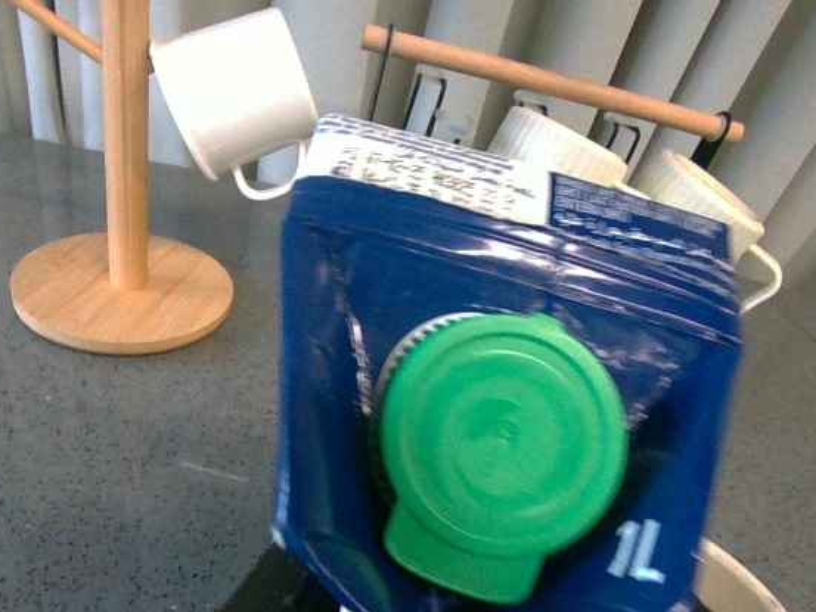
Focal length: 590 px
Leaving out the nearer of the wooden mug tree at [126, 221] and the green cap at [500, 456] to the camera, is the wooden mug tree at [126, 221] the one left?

yes

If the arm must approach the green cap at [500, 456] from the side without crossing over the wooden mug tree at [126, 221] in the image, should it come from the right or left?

right

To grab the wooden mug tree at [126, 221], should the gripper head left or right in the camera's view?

left

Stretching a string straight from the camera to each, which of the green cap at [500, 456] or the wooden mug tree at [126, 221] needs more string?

the wooden mug tree

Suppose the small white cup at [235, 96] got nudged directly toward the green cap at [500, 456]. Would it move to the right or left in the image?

right

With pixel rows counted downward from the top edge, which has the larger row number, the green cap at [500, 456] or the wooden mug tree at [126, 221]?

the green cap

